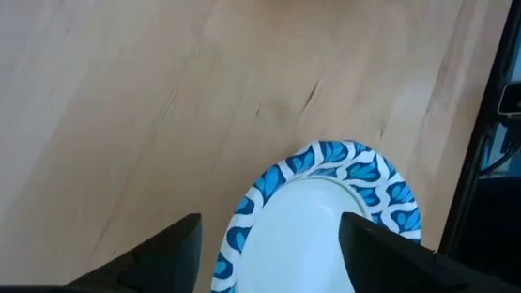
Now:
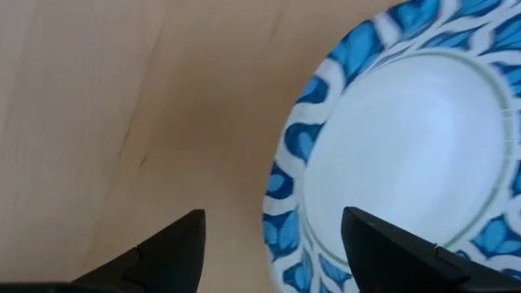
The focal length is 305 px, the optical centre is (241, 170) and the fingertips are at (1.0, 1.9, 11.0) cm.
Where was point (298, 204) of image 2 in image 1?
[235, 283]
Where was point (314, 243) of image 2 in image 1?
out of view
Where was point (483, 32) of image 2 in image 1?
[341, 169]
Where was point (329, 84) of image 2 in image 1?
[254, 203]
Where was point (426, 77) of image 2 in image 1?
[315, 191]
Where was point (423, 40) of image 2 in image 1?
[310, 172]
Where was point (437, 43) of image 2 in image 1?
[318, 173]
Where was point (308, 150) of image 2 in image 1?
[241, 245]
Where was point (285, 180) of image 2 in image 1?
[227, 265]
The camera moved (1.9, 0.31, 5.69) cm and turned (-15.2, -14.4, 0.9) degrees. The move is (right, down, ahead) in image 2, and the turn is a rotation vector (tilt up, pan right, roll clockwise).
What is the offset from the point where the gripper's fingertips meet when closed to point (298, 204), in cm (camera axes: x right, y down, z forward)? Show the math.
Match in image 1: (235, 283)
Lens distortion: small
Without the rotation = (235, 283) rotated by (15.2, 14.4, -0.9) degrees = (313, 198)
Disparity in x = 313 − 298 = 15 px
Pixels from centre = 313 − 241 = 72 px
Depth = (focal length × move right − pixels from centre × move ahead) ÷ disparity = (305 × 1.9 − 72 × 5.69) ÷ 15 = (579.5 − 409.68) ÷ 15 = 169.82 ÷ 15 = 11.3 cm
Right of the camera = (x − centre x) × depth ÷ focal length = (298 − 241) × 11.3 ÷ 305 = 2.1 cm
Down from the camera = (y − centre y) × depth ÷ focal length = (204 − 170) × 11.3 ÷ 305 = 1.3 cm
From the fingertips = (right, down, depth) − fingertips = (2.1, 1.3, 11.3) − (1.0, 1.9, 11.0) = (1.1, -0.6, 0.3) cm
Between the fingers? maybe
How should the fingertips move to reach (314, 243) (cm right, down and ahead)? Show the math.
Match in image 1: out of view, so can't triangulate
Depth ≈ 16.8 cm
Right of the camera = (x − centre x) × depth ÷ focal length = (314 − 241) × 16.8 ÷ 305 = 4.0 cm
Down from the camera = (y − centre y) × depth ÷ focal length = (243 − 170) × 16.8 ÷ 305 = 4.0 cm
From the fingertips = (right, down, depth) − fingertips = (4.0, 4.0, 16.8) − (1.0, 1.9, 11.0) = (3.0, 2.1, 5.8) cm
Between the fingers? no
